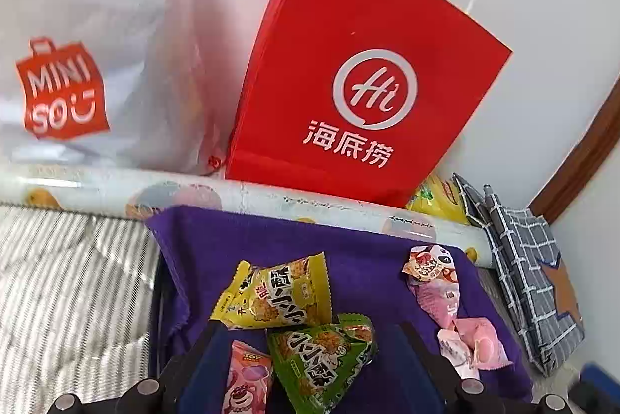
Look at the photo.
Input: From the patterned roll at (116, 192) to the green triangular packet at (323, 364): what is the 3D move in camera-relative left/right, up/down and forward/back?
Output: Right by 167mm, then down by 116mm, then back by 37mm.
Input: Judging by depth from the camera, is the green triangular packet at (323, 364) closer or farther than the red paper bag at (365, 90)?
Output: Closer.
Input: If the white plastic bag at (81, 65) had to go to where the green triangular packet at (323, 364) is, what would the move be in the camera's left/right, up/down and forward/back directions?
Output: Right by 179mm, then down by 207mm, then forward by 26mm.
